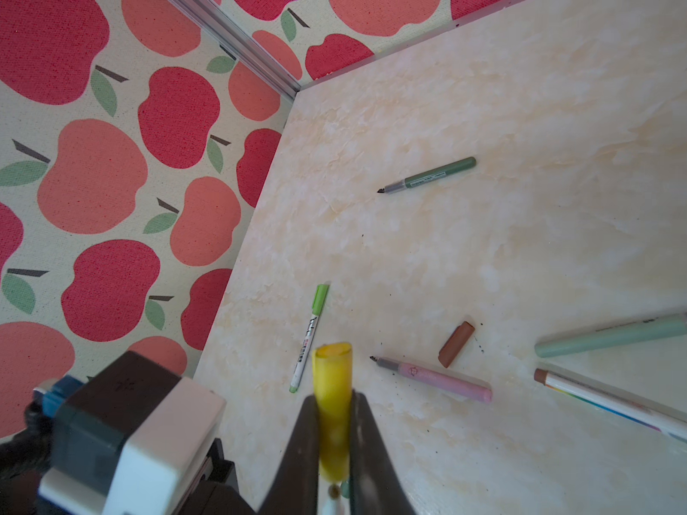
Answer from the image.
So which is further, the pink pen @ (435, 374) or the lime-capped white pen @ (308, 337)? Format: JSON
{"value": "lime-capped white pen"}
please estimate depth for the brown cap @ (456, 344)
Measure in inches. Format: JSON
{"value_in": 10.4}
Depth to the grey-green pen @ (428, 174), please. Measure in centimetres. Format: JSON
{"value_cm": 33.2}
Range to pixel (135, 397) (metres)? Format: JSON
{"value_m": 0.102}
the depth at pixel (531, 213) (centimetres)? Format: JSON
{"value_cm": 26.1}
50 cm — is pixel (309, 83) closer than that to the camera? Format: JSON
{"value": false}
